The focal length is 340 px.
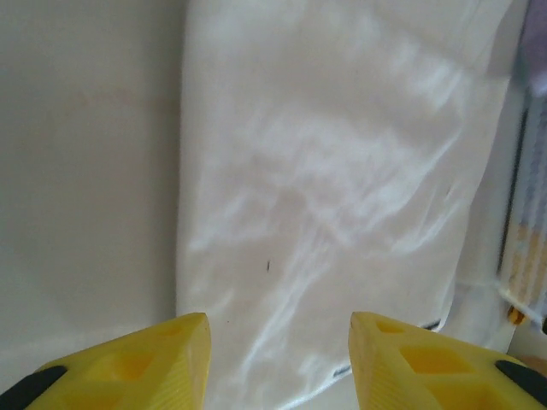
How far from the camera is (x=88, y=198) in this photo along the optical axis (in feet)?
0.390

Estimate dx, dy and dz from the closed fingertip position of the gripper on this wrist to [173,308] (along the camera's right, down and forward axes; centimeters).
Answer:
(-4.7, 1.3, 6.0)

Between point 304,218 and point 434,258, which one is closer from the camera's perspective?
point 304,218

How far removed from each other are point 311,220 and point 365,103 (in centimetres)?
7.4

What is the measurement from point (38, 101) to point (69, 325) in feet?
0.269

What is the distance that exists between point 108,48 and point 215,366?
150 millimetres

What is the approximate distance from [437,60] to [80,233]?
23.4 cm

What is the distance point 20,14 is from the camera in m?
0.095

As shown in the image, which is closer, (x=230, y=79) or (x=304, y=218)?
(x=230, y=79)

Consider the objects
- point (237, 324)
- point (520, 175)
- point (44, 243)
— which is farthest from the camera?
point (520, 175)

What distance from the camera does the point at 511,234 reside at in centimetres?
39.9

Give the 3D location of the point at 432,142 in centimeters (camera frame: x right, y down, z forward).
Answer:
(11.8, -4.6, 24.9)

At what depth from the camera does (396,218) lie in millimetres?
243

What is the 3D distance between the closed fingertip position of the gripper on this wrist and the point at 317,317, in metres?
0.131

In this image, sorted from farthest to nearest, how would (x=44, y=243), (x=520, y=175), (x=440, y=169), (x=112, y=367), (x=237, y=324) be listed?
(x=520, y=175) → (x=440, y=169) → (x=237, y=324) → (x=44, y=243) → (x=112, y=367)

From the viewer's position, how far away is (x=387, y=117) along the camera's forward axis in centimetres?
20.9

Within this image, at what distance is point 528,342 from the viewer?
2.017 feet

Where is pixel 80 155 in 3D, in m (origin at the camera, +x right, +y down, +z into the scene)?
(-0.066, -0.017, 0.114)

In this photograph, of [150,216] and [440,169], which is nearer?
[150,216]

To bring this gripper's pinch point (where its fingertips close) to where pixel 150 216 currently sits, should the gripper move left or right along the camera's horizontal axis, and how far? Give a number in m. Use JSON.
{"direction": "left", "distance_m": 0.051}

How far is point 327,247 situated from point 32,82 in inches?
6.44

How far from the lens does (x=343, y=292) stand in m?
0.227

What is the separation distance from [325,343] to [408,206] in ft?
0.382

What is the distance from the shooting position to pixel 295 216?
18.3cm

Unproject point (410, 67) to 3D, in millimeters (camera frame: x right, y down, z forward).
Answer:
(86, -86, 210)

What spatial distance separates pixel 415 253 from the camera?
0.878ft

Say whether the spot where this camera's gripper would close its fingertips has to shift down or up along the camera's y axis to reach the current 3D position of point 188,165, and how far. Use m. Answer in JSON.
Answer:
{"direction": "up", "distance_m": 0.051}
